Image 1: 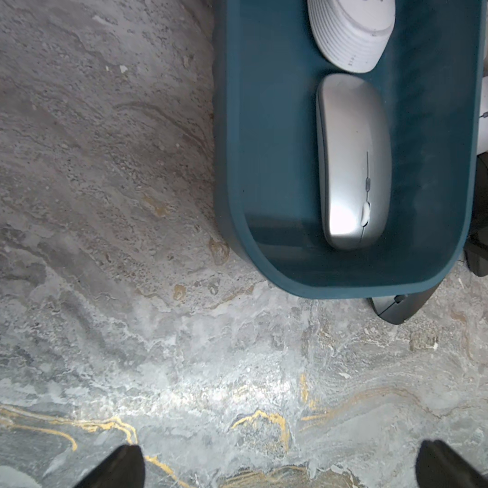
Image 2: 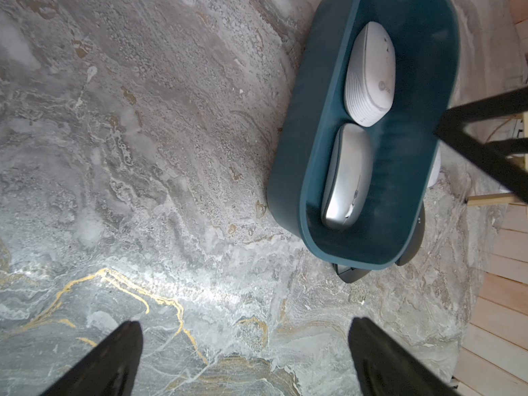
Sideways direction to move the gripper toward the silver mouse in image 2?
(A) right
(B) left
A

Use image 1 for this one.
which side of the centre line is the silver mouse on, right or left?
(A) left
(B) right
B

